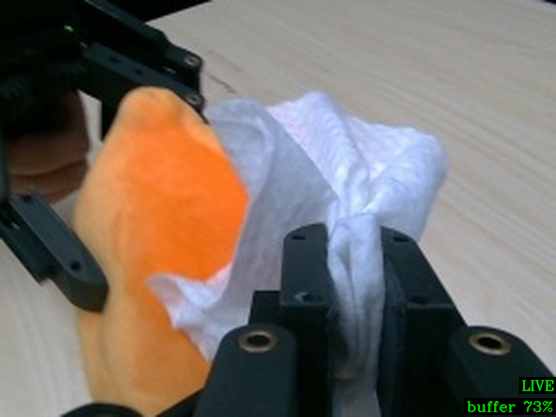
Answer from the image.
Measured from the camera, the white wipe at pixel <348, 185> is 10 centimetres away.
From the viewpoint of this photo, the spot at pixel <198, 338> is 11 centimetres away.
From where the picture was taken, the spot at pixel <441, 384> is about 7 centimetres away.
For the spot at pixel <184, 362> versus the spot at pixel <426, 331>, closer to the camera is the spot at pixel <426, 331>.
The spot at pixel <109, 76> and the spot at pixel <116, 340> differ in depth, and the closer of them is the spot at pixel <116, 340>.
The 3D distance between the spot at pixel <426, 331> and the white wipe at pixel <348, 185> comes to 4 centimetres.
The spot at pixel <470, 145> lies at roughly 33 centimetres from the camera.
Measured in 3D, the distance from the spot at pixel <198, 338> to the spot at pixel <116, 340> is 2 centimetres.
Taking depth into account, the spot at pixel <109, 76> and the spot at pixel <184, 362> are 12 centimetres apart.
